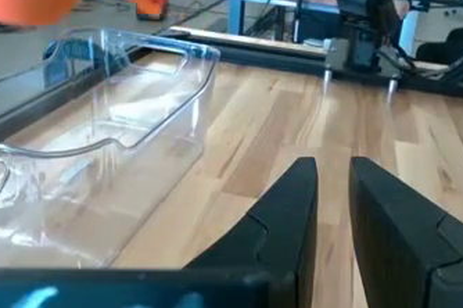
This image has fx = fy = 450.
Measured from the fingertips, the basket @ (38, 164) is 21.8 centimeters away.
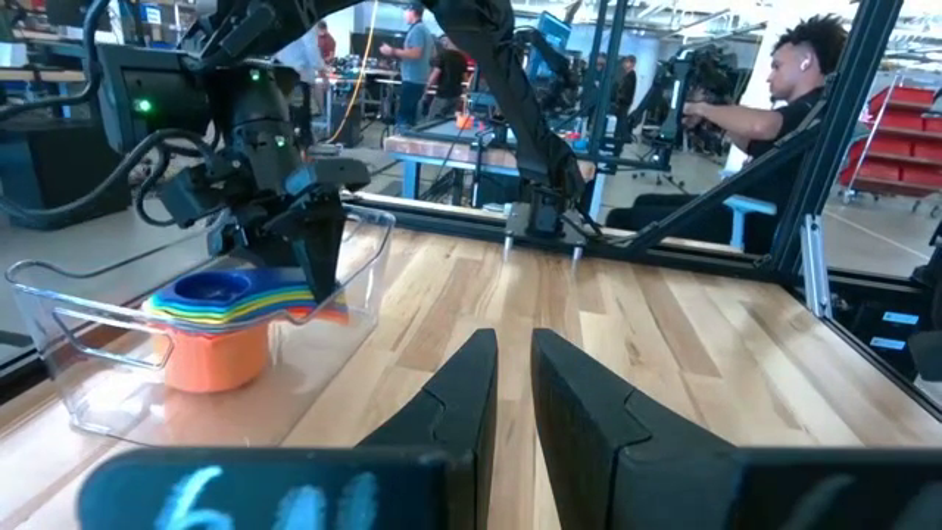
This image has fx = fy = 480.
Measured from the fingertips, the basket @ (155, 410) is 33.8 centimeters away.
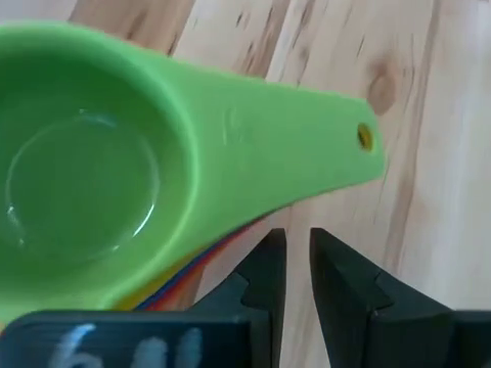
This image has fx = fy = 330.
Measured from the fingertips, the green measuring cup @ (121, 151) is 6.3 centimeters away.
